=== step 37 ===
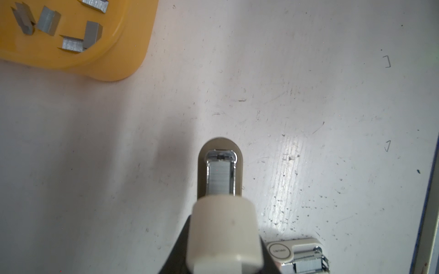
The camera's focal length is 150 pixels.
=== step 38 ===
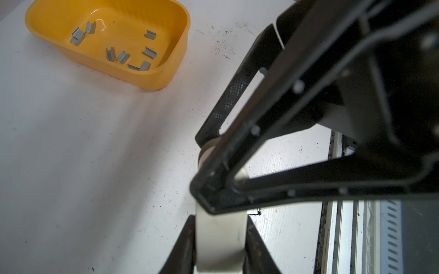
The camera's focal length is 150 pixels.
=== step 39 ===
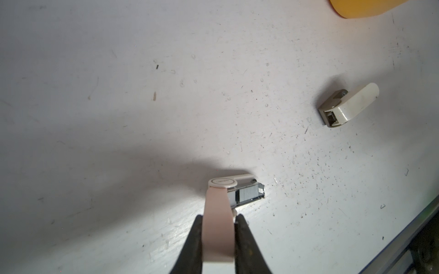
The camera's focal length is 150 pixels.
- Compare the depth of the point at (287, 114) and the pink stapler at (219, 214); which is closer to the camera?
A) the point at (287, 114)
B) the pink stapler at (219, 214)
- B)
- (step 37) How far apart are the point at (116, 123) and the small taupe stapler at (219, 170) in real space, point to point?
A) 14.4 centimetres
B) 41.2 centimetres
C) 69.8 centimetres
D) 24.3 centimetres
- A)
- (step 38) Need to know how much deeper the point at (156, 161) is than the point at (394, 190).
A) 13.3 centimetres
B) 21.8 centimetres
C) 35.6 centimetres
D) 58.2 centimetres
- B)
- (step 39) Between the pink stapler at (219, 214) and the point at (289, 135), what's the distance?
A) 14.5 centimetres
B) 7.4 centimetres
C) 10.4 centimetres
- A)
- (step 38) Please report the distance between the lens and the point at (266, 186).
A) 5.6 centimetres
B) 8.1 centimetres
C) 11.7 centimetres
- A)
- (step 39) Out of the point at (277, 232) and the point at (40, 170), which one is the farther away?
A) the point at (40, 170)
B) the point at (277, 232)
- B)
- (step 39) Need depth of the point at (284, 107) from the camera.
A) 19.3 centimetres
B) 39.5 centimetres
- A)
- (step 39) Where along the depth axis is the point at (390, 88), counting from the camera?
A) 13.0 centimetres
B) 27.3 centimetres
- B)
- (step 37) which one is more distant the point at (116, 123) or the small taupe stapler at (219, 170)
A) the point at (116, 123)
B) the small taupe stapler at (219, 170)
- A)
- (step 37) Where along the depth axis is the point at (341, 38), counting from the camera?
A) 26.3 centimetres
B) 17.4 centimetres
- B)
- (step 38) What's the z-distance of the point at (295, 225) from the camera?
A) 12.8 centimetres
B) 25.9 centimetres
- B)
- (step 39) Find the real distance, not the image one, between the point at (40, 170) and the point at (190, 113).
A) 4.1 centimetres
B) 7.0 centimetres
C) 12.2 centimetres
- C)
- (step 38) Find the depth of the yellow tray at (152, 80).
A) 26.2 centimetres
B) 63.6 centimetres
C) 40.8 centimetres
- A)
